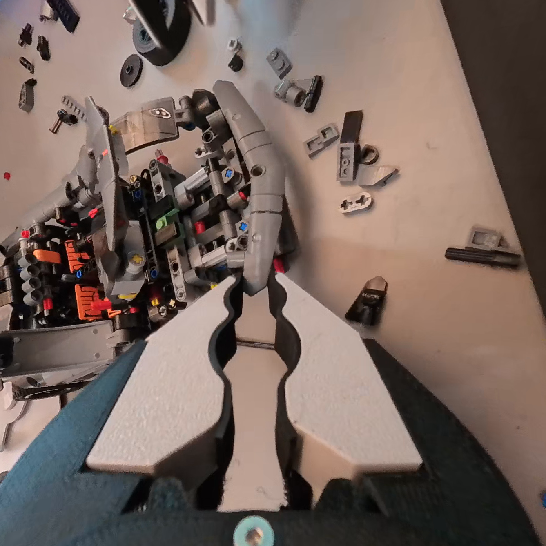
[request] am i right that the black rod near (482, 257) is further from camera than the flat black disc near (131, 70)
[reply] nope
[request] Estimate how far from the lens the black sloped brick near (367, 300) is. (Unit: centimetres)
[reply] 14.6
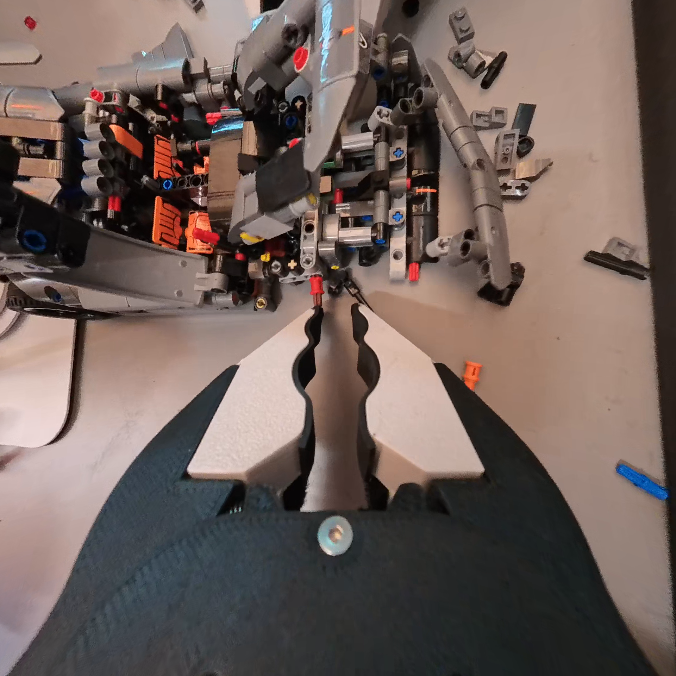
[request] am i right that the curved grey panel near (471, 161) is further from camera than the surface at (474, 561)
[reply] yep
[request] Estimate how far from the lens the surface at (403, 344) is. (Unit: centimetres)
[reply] 10.3
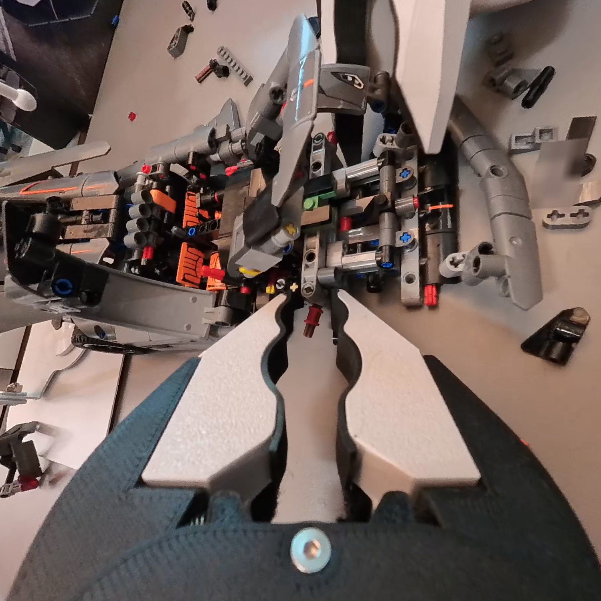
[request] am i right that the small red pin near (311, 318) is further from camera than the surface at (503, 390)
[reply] yep
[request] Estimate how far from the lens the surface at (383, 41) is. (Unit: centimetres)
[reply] 16.2
